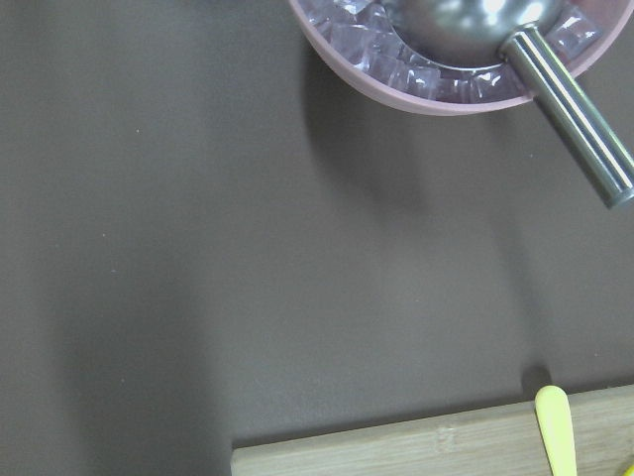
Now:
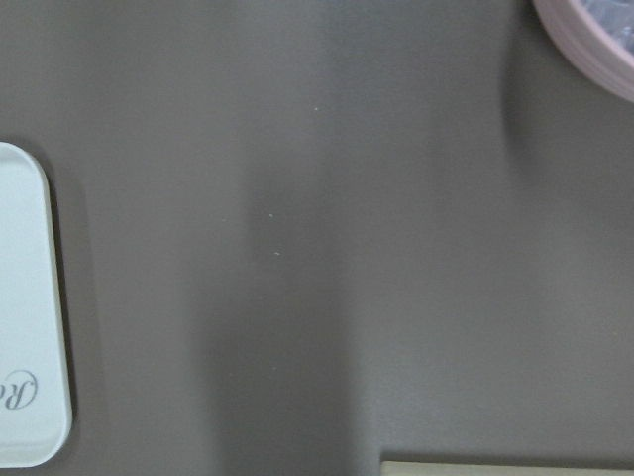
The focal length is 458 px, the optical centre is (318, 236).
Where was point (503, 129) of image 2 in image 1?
[306, 138]
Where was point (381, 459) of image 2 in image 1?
[233, 447]
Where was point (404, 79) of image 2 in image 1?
[216, 99]
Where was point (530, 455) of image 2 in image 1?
[361, 418]
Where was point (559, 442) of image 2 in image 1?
[383, 403]
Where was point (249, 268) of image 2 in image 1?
[87, 286]
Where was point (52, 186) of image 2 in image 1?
out of view
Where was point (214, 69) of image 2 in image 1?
[33, 100]
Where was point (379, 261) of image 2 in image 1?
[211, 264]
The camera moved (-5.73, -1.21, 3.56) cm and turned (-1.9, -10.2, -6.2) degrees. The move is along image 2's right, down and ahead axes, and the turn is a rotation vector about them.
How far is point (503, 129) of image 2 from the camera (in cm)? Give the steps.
Match in image 1: (306, 138)
Lens distortion: small
With the camera's turn undone = (306, 138) rotated by (1.9, 10.2, 6.2) degrees = (400, 124)
Disparity in x = 400 - 503 = -103 px
Pixels from centre = 400 - 318 = 82 px
Depth = (focal length * move right - pixels from centre * move ahead) / disparity = (458 * (-5.73) - 82 * 3.56) / (-103) = (-2624.34 - 291.92) / (-103) = -2916.26 / (-103) = 28.3 cm
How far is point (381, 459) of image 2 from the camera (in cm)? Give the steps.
Match in image 1: (233, 447)
Lens distortion: small
With the camera's turn undone = (233, 447) rotated by (1.9, 10.2, 6.2) degrees = (295, 419)
Disparity in x = 295 - 381 = -86 px
Pixels from centre = 295 - 318 = -23 px
Depth = (focal length * move right - pixels from centre * move ahead) / disparity = (458 * (-5.73) - (-23) * 3.56) / (-86) = (-2624.34 - (-81.88)) / (-86) = -2542.46 / (-86) = 29.6 cm
